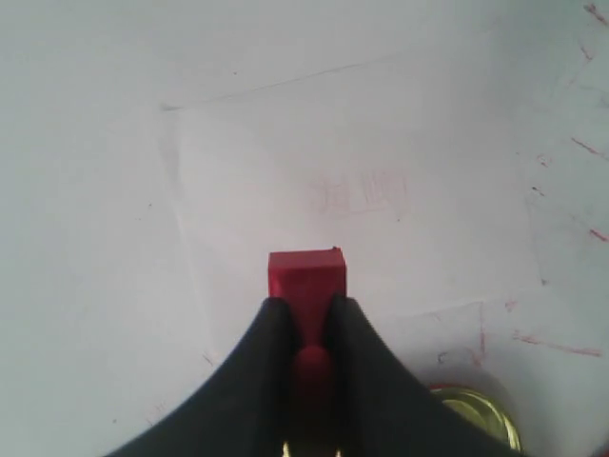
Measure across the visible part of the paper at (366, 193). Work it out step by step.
Actual size ≈ 14.0 cm
Edges: (184, 235), (514, 160)
Size in the image = √((514 − 184)² + (235 − 160)²) = 338 px
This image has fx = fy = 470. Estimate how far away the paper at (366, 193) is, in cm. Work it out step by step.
Distance from the camera = focal length × actual size ÷ size in the image = 470 × 14.0 ÷ 338 = 19.5 cm
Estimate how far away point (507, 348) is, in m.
0.20
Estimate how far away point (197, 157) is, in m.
0.20
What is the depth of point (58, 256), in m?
0.20
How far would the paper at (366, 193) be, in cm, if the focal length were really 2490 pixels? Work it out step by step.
Distance from the camera = focal length × actual size ÷ size in the image = 2490 × 14.0 ÷ 338 = 103.1 cm
